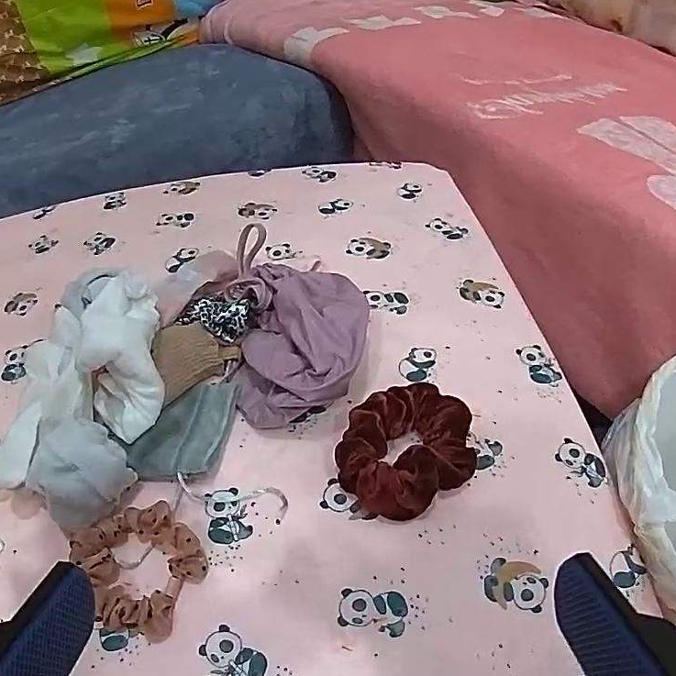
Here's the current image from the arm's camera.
Reading across the image the way English is read, which one comes earlier, the tan dotted scrunchie at (x=91, y=550) or the dark red scrunchie at (x=442, y=463)? -> The tan dotted scrunchie
Looking at a see-through print of this image from the printed side, is the dark red scrunchie at (x=442, y=463) to the right or left of the grey drawstring pouch? -> Right
Which way must the camera pan, left or right, for the grey drawstring pouch to leave the frame without ever passing the middle? -> Right
Hooking the tan dotted scrunchie at (x=91, y=550) and towing it leftward across the picture would take it which way, toward the centre or away from the centre? -> Away from the centre
